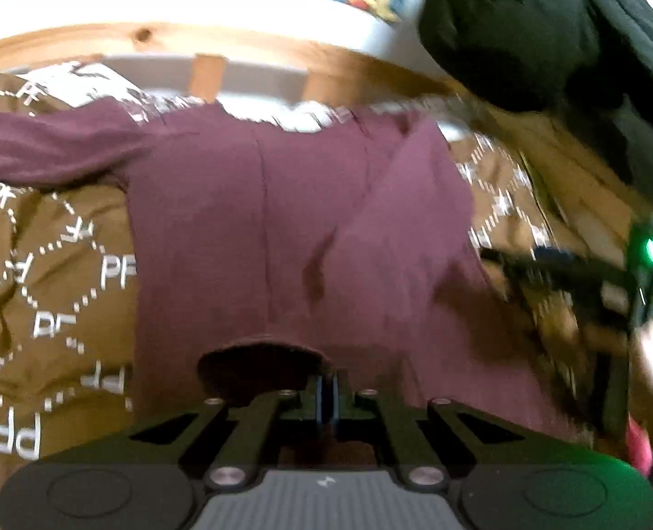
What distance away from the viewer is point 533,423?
0.727ft

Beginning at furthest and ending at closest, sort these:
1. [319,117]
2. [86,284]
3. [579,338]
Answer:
[319,117] → [579,338] → [86,284]

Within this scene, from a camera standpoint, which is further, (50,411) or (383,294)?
(383,294)

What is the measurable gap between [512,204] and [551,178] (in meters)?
0.209

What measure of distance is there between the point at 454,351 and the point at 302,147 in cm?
26.8

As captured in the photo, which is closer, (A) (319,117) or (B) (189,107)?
(B) (189,107)

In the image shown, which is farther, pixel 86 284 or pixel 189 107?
pixel 189 107

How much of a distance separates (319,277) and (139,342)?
0.158m

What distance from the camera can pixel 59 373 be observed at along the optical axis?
0.151 meters

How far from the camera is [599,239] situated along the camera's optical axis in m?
0.442

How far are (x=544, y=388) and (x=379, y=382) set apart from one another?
16.6 cm

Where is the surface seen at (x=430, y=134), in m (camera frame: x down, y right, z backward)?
(-0.186, 0.144, -0.436)

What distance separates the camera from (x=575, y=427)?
227 mm

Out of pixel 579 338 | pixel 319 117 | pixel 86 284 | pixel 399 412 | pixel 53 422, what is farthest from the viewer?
pixel 319 117

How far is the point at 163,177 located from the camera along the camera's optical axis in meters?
0.284

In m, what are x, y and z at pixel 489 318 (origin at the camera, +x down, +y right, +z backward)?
(0.050, 0.160, -0.302)

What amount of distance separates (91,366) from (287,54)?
1.639ft

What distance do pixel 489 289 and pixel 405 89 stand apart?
448 millimetres

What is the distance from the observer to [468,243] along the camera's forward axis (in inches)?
14.42

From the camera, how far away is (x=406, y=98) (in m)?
0.597

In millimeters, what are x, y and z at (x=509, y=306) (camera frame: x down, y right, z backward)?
(40, 194, -320)

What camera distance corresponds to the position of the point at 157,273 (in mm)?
231

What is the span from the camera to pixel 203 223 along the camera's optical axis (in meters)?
0.277
